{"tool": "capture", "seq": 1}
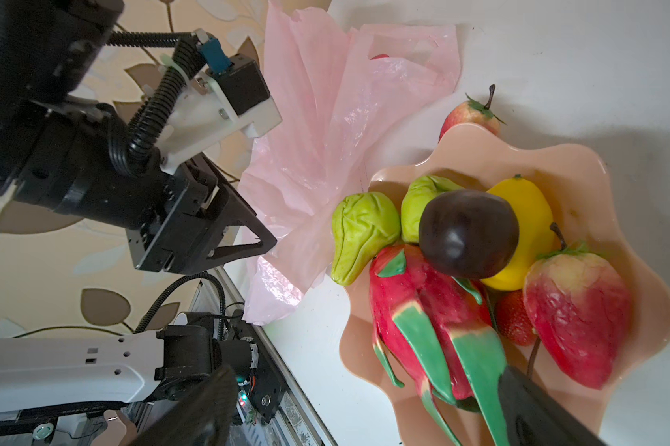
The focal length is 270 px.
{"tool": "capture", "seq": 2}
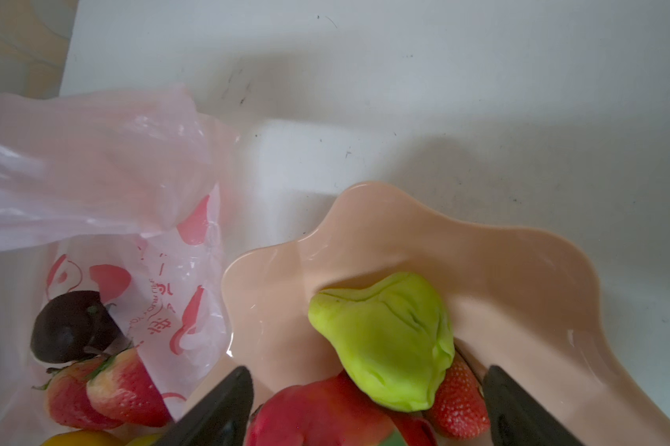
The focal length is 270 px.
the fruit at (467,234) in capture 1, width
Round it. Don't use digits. Six centimetres
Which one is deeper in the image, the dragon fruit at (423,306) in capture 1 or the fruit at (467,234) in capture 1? The dragon fruit
